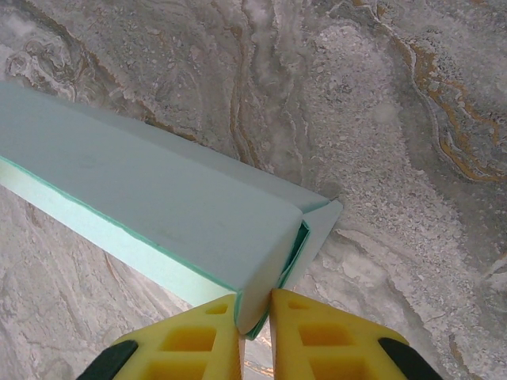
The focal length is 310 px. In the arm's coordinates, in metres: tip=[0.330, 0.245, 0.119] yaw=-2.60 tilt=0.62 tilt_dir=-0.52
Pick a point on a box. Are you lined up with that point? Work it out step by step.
Box: at (142, 190)
Spot straight below the gripper: (312, 260)
Error right in the picture ≈ -0.034 m
Error up in the picture ≈ 0.036 m
Picture right, in the arm's axes = (cos(yaw), sin(yaw)) = (cos(-2.60), sin(-2.60)) = (-0.857, -0.516)
Picture up, in the arm's axes = (-sin(yaw), cos(yaw)) = (0.516, -0.857)
Move = error right · picture right + error up · picture up = -0.034 · (-0.857, -0.516) + 0.036 · (0.516, -0.857) = (0.048, -0.013) m
Goal = tip + move = (0.330, 0.245) + (0.048, -0.013) = (0.378, 0.232) m
Distance to move = √(0.048² + (-0.013)²) = 0.050 m
Lined up (within 0.02 m)? 0.050 ≥ 0.02, so no
